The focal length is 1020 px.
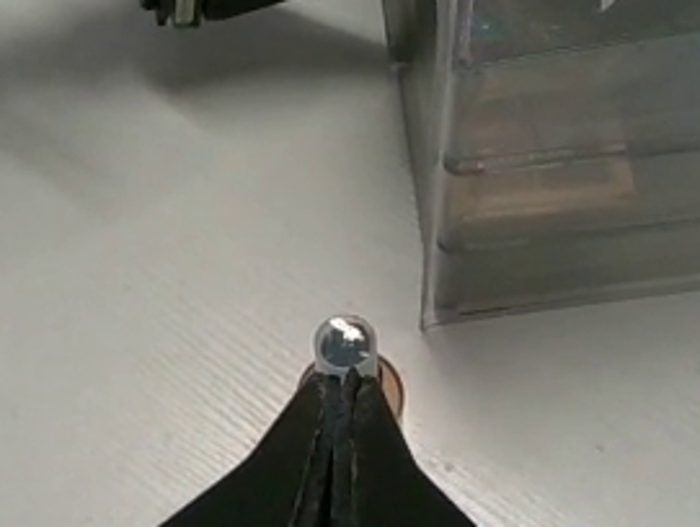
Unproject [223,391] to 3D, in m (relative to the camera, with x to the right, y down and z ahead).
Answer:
(-0.049, 0.050, 0.399)

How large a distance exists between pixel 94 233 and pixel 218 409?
9.9 centimetres

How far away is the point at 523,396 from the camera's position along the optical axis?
1.292 ft

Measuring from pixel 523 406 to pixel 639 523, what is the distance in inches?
2.40

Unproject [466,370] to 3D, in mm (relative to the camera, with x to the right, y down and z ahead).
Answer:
(46, 43, 400)

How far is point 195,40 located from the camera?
48.6 centimetres

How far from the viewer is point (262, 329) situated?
41.1 centimetres

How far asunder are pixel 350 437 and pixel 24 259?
342 millimetres

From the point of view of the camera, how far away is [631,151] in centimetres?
31.8

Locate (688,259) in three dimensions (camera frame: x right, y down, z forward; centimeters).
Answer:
(13.3, -0.2, 39.2)

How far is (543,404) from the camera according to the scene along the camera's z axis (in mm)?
392

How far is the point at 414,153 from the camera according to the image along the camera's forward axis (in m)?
0.42

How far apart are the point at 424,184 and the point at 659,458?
13.9 centimetres

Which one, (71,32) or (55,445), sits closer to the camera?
(55,445)

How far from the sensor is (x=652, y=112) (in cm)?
30.2

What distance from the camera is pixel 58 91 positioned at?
1.553 feet

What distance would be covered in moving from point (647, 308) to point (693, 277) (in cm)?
2.2

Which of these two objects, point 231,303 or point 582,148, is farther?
point 231,303

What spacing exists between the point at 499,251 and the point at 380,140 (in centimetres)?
11.3

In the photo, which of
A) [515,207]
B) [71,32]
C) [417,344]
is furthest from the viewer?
[71,32]

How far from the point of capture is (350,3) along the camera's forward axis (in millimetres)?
494

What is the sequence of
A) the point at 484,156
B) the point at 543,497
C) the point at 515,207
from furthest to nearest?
the point at 543,497 → the point at 515,207 → the point at 484,156

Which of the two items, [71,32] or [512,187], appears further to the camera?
[71,32]
